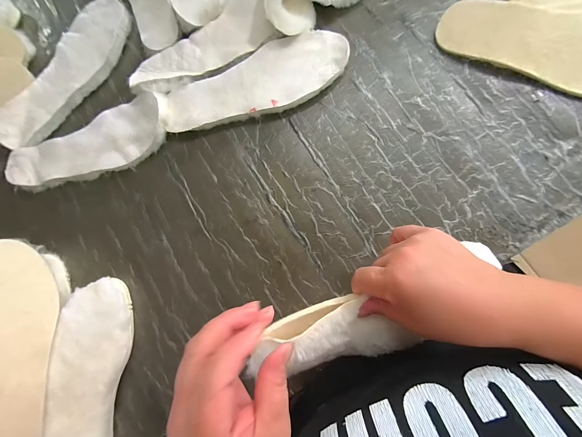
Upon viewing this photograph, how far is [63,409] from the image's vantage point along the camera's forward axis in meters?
0.32

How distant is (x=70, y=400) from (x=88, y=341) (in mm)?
68

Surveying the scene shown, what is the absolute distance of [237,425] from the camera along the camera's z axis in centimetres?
15.3

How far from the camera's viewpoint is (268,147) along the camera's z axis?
363 mm

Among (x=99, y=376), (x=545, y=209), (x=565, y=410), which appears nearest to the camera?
(x=565, y=410)

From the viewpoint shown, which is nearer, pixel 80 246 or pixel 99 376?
pixel 99 376

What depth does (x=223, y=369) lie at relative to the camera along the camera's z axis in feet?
0.49

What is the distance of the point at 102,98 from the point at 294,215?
0.36m

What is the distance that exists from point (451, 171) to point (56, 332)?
545 mm

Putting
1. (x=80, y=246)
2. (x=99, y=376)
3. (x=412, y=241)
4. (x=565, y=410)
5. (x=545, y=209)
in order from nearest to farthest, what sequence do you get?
(x=565, y=410), (x=412, y=241), (x=545, y=209), (x=99, y=376), (x=80, y=246)

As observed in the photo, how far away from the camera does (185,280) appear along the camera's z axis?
35.9cm

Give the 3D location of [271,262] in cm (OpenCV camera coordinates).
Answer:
(-2.5, 5.8, 34.2)

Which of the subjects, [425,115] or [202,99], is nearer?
[425,115]

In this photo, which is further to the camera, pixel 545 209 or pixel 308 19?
pixel 308 19

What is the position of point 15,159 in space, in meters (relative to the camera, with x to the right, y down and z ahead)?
(-0.428, -0.092, 0.400)

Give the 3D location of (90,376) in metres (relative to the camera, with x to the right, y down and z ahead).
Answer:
(-0.256, 0.201, 0.329)

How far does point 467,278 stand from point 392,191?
0.16 m

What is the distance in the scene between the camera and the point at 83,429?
0.32 metres

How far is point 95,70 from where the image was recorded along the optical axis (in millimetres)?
398

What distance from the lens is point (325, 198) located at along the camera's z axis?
0.34 metres

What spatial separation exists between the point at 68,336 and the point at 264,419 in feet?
1.08

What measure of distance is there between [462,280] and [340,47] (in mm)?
317

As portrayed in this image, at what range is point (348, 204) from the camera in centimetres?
33.6
